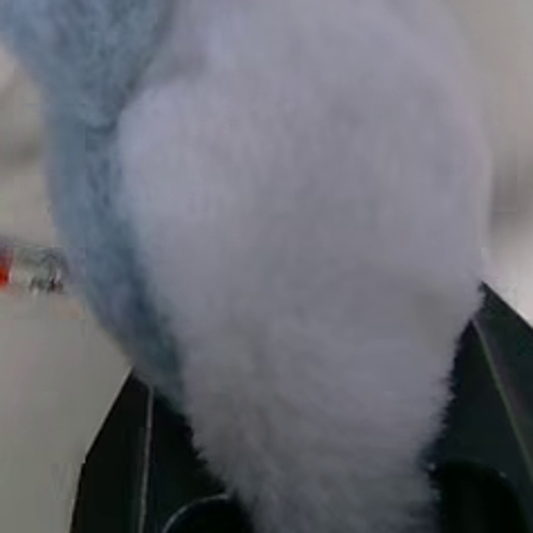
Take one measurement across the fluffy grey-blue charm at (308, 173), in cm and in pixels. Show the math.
Real size ≈ 3.6 cm
Edges: (69, 276), (478, 100)
Apparent size = sqrt((478 - 69)^2 + (276 - 100)^2) = 445 px
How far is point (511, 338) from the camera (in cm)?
7.0
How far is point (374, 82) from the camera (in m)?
0.065
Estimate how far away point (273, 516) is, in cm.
6.1
